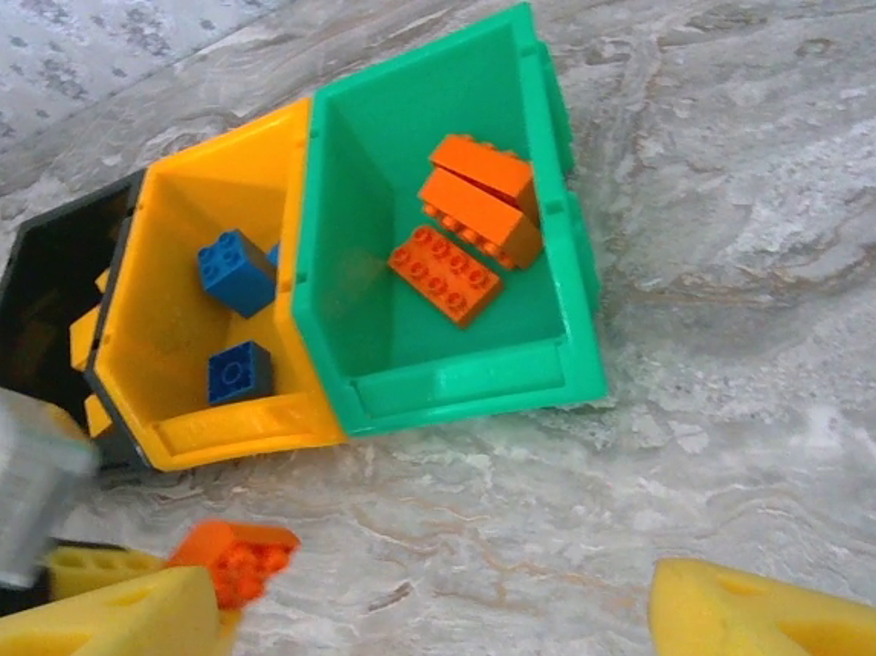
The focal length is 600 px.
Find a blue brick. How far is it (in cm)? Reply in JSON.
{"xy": [238, 373], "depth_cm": 34.4}
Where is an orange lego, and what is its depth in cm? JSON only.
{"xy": [460, 286], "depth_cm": 30.9}
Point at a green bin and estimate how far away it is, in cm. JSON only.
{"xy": [534, 321], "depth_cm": 29.3}
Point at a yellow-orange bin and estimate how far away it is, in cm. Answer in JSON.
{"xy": [238, 179], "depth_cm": 36.0}
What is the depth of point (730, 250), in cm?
26.8
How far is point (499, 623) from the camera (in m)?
0.247
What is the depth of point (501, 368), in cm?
24.6
